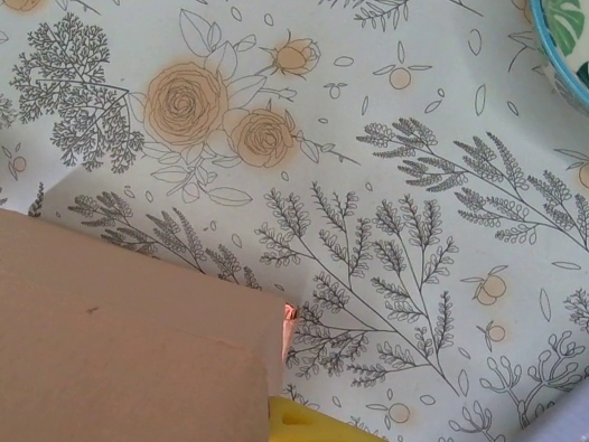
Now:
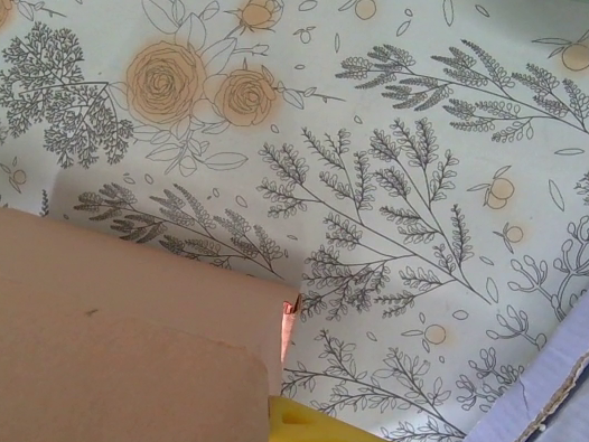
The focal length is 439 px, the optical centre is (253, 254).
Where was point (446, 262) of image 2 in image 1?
[424, 345]
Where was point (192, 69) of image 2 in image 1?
[215, 98]
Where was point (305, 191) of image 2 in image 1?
[301, 245]
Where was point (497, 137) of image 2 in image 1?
[501, 235]
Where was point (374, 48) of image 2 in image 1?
[400, 120]
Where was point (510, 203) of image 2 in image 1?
[499, 302]
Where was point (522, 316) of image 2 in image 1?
[487, 414]
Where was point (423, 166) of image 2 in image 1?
[423, 246]
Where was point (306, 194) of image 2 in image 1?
[302, 248]
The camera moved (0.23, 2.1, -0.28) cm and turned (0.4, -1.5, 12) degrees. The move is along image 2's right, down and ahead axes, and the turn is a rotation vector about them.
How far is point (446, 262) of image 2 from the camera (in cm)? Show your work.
In image 1: (424, 345)
Lens distortion: small
Without the rotation = (424, 345) rotated by (-0.4, 1.5, -12) degrees = (453, 310)
Disparity in y = 310 − 262 = 48 px
Pixels from centre = 310 − 254 = 56 px
Depth = (focal length × move down − pixels from centre × move ahead) / disparity = (439 × 2.1 − 56 × (-0.28)) / 48 = (921.9 − (-15.68)) / 48 = 937.58 / 48 = 19.5 cm
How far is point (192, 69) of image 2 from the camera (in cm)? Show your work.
In image 1: (215, 98)
Lens distortion: small
Without the rotation = (215, 98) rotated by (-0.4, 1.5, -12) degrees = (195, 112)
Disparity in y = 112 − 69 = 43 px
Pixels from centre = 112 − 254 = -142 px
Depth = (focal length × move down − pixels from centre × move ahead) / disparity = (439 × 2.1 − (-142) × (-0.28)) / 43 = (921.9 − 39.76) / 43 = 882.14 / 43 = 20.5 cm
